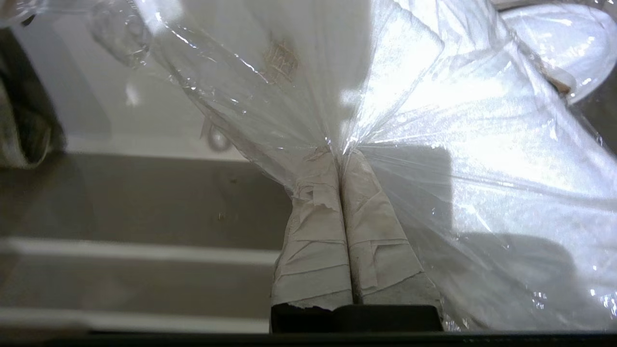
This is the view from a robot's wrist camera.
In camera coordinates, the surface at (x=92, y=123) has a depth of 34 centimetres.
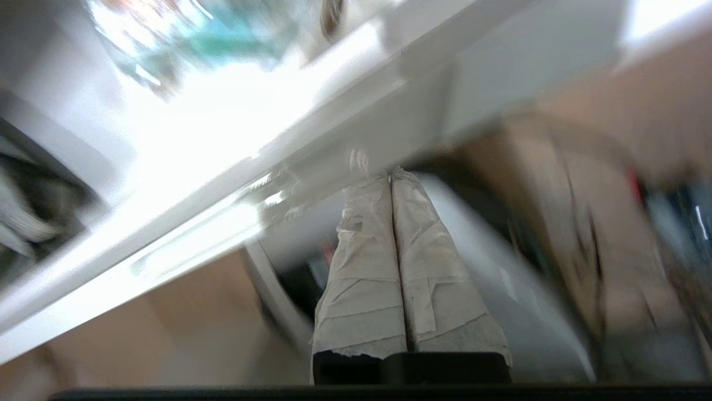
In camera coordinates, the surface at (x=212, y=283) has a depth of 108 centimetres.
